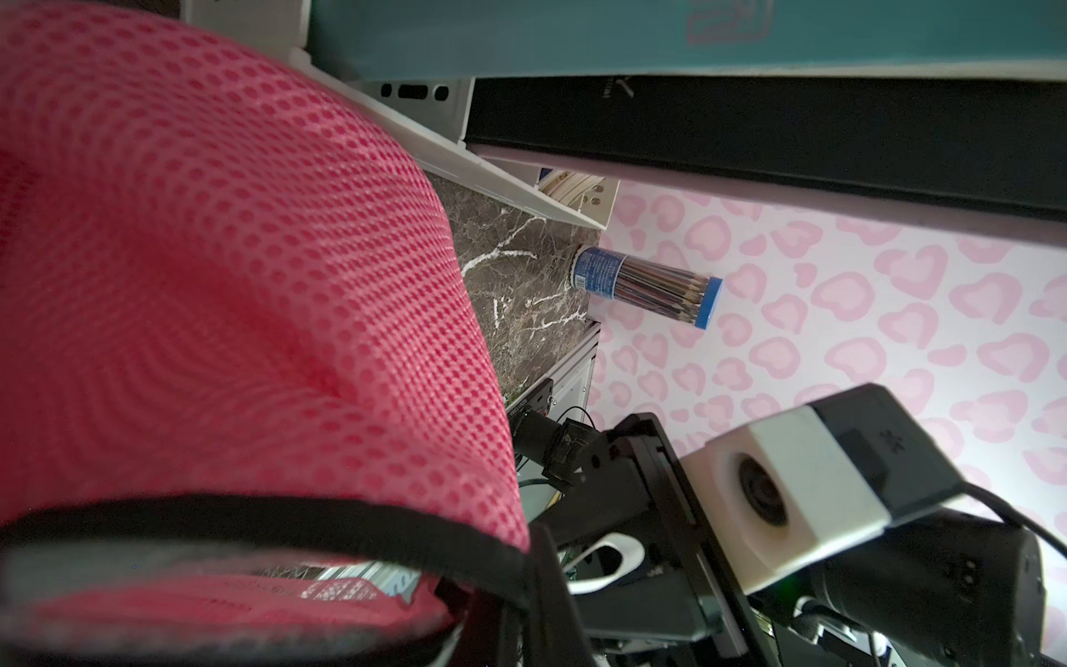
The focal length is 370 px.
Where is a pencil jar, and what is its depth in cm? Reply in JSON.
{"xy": [672, 293], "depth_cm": 50.5}
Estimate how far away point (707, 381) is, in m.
0.718
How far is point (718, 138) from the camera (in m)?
0.138
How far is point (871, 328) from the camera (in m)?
0.561
